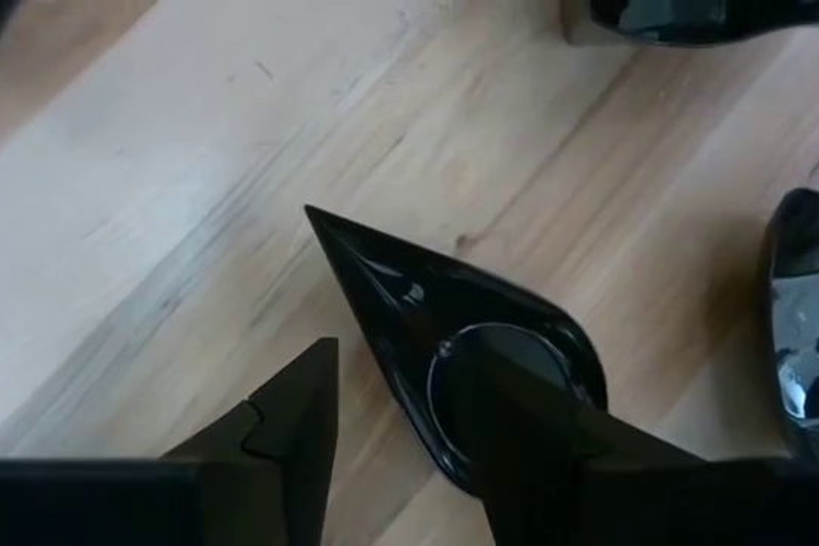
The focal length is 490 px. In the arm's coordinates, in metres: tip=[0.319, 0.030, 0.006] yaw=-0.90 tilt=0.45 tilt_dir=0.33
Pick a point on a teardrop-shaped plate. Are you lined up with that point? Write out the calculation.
Teardrop-shaped plate: pixel (457, 349)
Where the gripper would land: (398, 363)
Offset right in the picture ~ 0.010 m
Offset up in the picture ~ 0.003 m
Picture right, in the arm's axes = (cos(yaw), sin(yaw)) = (cos(-0.90), sin(-0.90)) = (0.622, -0.783)
Picture up, in the arm's axes = (-sin(yaw), cos(yaw)) = (0.783, 0.622)
Move = offset right * picture right + offset up * picture up = 0.010 * (0.622, -0.783) + 0.003 * (0.783, 0.622) = (0.009, -0.006) m
Goal = tip + move = (0.319, 0.030) + (0.009, -0.006) = (0.328, 0.024) m
Distance to move = sqrt(0.009**2 + (-0.006)**2) = 0.011 m
Lined up (within 0.02 m)? 0.011 < 0.02, so yes
